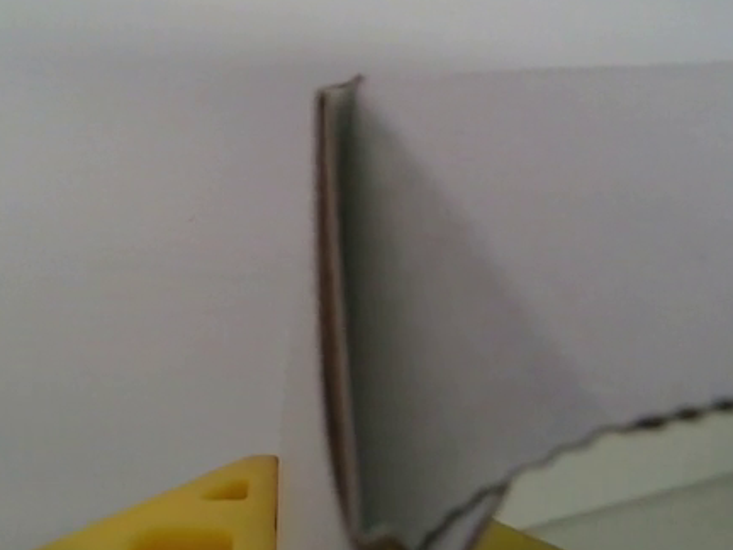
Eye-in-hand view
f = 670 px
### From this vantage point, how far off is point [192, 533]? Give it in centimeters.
7.1 centimeters

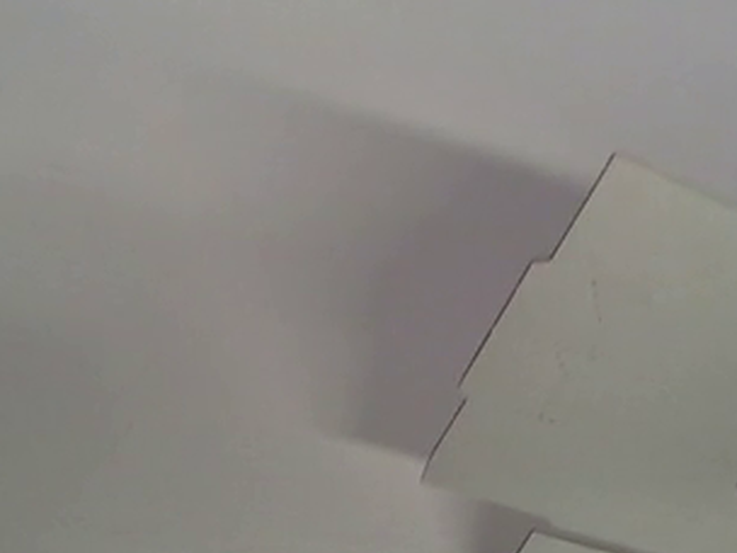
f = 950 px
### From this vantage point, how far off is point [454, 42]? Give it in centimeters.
34.1 centimeters

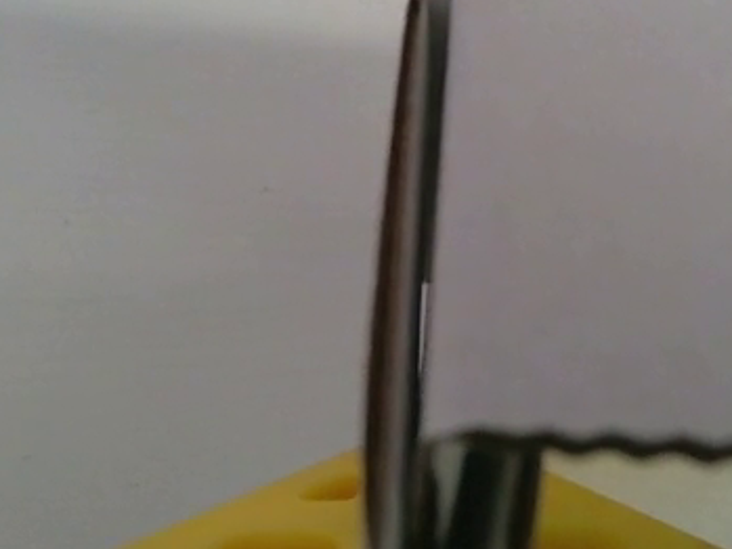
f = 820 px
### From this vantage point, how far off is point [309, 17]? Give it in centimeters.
27.2 centimeters

